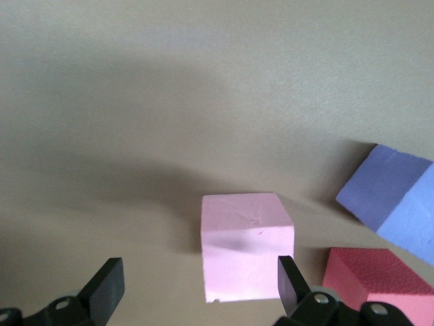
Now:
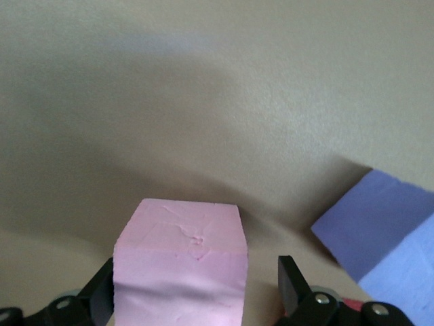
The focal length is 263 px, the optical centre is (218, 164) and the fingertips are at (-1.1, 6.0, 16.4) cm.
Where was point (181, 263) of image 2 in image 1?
[248, 237]
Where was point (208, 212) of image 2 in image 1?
[255, 200]
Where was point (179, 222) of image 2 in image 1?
[237, 210]
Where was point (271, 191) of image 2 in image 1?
[299, 176]
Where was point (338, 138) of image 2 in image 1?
[345, 126]
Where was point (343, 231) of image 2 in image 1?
[360, 197]
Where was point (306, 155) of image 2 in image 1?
[322, 144]
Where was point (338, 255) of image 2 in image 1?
[359, 215]
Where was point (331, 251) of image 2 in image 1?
[354, 213]
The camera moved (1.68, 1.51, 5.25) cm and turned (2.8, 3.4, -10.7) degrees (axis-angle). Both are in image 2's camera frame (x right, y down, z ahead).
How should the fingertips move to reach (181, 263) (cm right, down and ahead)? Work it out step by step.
Match in image 1: (248, 237)
Lens distortion: small
Without the rotation = (248, 237) rotated by (-2.8, -3.4, 10.7) degrees = (217, 254)
Parallax in x = 217 - 181 = 36 px
Pixels from centre = 217 - 218 = -1 px
Depth = (focal length × move right - pixels from centre × move ahead) / parallax = (263 × 1.68 - (-1) × 5.25) / 36 = (441.84 - (-5.25)) / 36 = 447.09 / 36 = 12.4 cm
Right of the camera = (x - centre x) × depth / focal length = (181 - 218) × 12.4 / 263 = -1.7 cm
Down from the camera = (y - centre y) × depth / focal length = (263 - 164) × 12.4 / 263 = 4.7 cm
Offset = (right, down, depth) - fingertips = (-1.7, 4.7, 12.4) - (-1.1, 6.0, 16.4) = (-0.6, -1.3, -4.0) cm
Between the fingers? maybe
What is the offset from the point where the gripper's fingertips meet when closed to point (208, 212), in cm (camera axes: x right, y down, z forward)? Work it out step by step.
Match in image 1: (255, 200)
Lens distortion: small
Without the rotation = (255, 200) rotated by (-2.8, -3.4, 10.7) degrees = (231, 218)
Parallax in x = 231 - 208 = 23 px
Pixels from centre = 231 - 218 = 13 px
Depth = (focal length × move right - pixels from centre × move ahead) / parallax = (263 × 1.68 - 13 × 5.25) / 23 = (441.84 - 68.25) / 23 = 373.59 / 23 = 16.2 cm
Right of the camera = (x - centre x) × depth / focal length = (208 - 218) × 16.2 / 263 = -0.6 cm
Down from the camera = (y - centre y) × depth / focal length = (212 - 164) × 16.2 / 263 = 3.0 cm
Offset = (right, down, depth) - fingertips = (-0.6, 3.0, 16.2) - (-1.1, 6.0, 16.4) = (0.5, -3.0, -0.2) cm
Between the fingers? no
